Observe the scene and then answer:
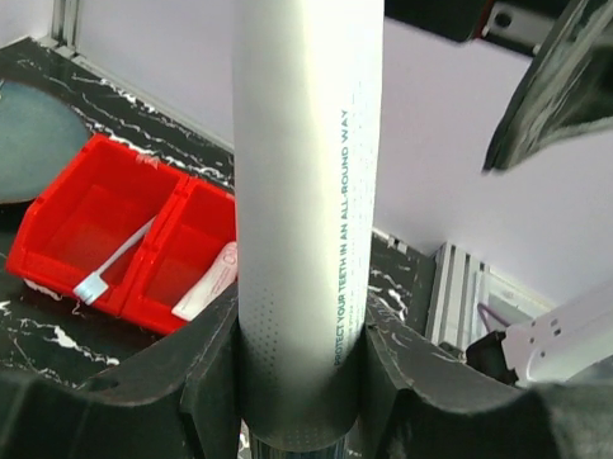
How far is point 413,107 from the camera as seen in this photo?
731 millimetres

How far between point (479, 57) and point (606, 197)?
0.294 m

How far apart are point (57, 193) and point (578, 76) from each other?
0.509 metres

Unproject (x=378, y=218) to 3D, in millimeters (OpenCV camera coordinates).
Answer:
(128, -19, 876)

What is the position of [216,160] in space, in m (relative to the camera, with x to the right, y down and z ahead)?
(-0.136, -0.105, 0.751)

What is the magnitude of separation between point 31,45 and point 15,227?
35.2 cm

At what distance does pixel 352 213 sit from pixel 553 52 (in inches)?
2.20

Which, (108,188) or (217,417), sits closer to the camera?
(217,417)

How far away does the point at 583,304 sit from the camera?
46.8 centimetres

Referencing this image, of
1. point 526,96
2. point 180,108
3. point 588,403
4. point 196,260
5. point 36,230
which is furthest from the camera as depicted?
point 180,108

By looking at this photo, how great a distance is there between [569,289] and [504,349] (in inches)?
16.05

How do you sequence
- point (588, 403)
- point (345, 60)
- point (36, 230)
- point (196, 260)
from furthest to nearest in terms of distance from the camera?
1. point (196, 260)
2. point (36, 230)
3. point (345, 60)
4. point (588, 403)

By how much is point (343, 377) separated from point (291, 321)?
0.019 metres

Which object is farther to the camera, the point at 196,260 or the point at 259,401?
the point at 196,260

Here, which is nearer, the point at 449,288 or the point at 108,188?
the point at 108,188

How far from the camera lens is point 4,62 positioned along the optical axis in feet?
2.287

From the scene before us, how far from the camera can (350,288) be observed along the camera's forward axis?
3.90 inches

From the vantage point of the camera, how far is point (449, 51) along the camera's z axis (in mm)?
663

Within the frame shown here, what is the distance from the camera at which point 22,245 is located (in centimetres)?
48.0

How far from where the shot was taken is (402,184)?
818 millimetres

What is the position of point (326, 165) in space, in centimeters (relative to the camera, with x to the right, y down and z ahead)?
(0.4, -1.1, 8.6)

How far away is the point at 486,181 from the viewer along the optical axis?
773 mm

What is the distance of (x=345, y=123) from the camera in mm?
84
